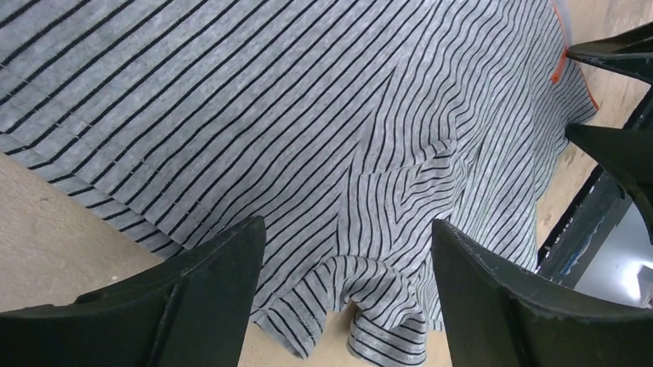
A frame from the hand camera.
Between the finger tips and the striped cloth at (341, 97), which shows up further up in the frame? The striped cloth at (341, 97).
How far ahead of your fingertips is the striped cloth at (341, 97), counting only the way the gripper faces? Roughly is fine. About 0.05 metres.
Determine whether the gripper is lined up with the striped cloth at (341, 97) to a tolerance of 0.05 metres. Yep.
